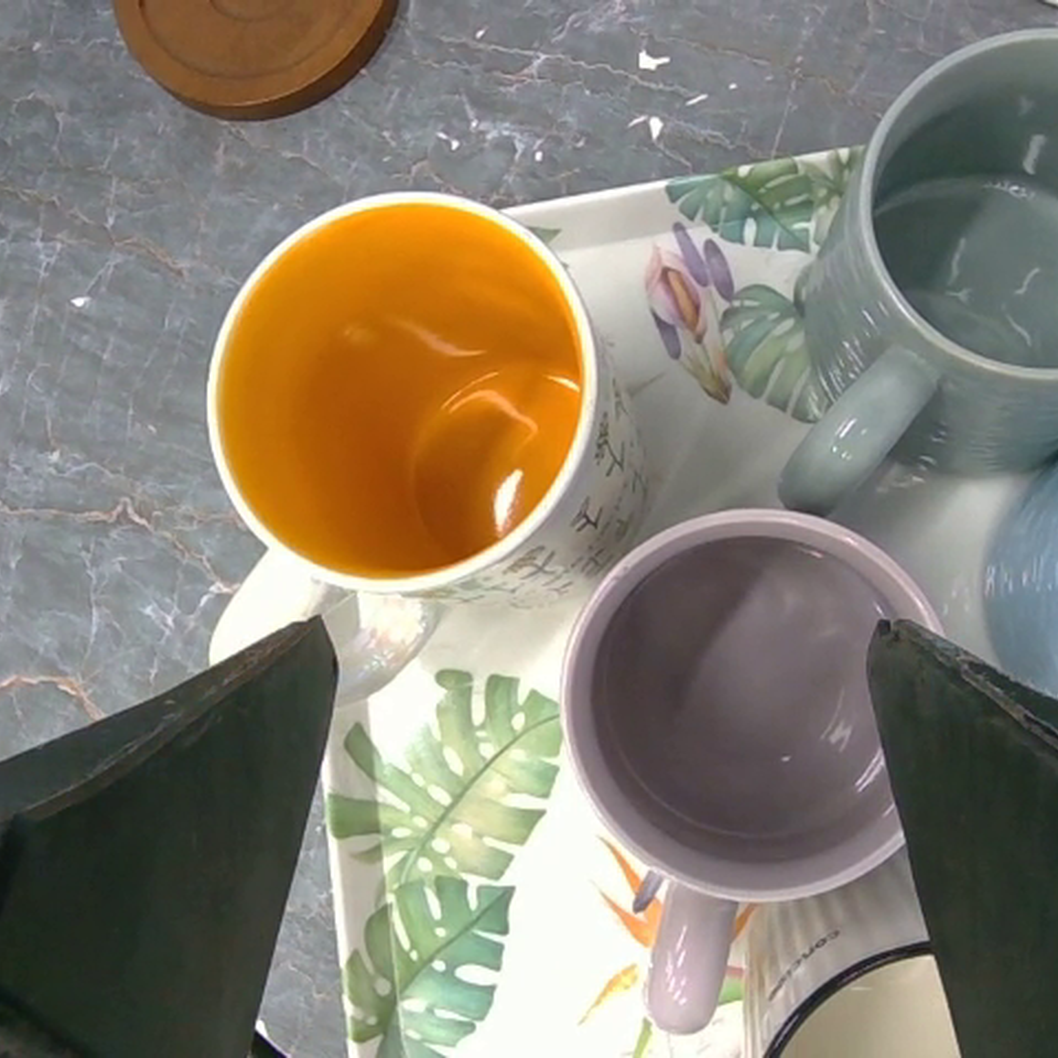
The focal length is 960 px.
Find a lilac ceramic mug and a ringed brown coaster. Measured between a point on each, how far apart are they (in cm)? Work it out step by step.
Lilac ceramic mug: at (719, 726), depth ≈ 30.1 cm
Ringed brown coaster: at (252, 56), depth ≈ 34.7 cm
Difference across the image ≈ 28.8 cm
Depth difference = 34.7 - 30.1 = 4.6 cm
Straight-line distance = √(difference across the image² + depth difference²) = √(28.8² + 4.6²) = 29.2 cm
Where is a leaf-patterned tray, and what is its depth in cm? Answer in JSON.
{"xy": [492, 935], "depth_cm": 30.6}
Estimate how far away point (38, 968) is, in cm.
7.3
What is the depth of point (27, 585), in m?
0.34
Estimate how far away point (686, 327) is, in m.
0.32
